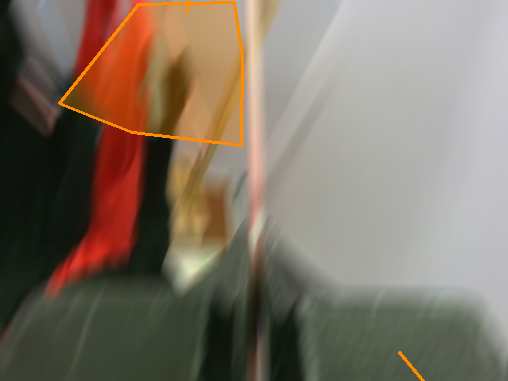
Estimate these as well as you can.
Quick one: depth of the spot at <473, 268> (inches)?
12.8

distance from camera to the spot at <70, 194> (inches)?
18.6

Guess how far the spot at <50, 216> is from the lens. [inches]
21.2

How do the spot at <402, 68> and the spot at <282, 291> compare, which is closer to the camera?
spot at <282, 291>

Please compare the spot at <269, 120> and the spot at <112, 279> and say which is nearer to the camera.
spot at <112, 279>

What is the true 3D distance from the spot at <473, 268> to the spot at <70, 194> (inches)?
21.3

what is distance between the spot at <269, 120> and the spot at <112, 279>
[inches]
21.4

